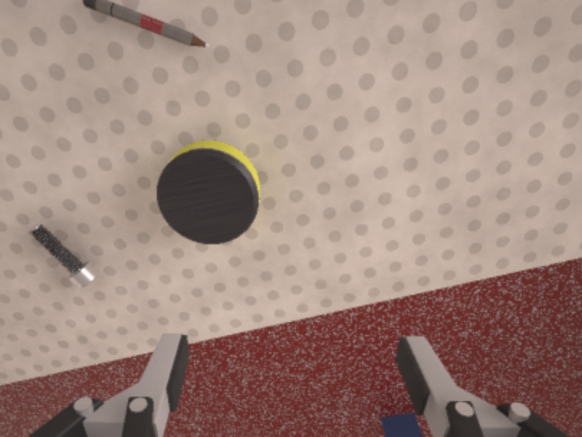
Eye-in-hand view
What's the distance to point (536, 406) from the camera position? 1925 mm
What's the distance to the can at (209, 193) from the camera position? 311 mm
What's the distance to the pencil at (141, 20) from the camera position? 281 mm
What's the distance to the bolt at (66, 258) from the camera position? 349 mm
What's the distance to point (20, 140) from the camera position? 318 mm
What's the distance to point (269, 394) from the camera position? 1818 mm
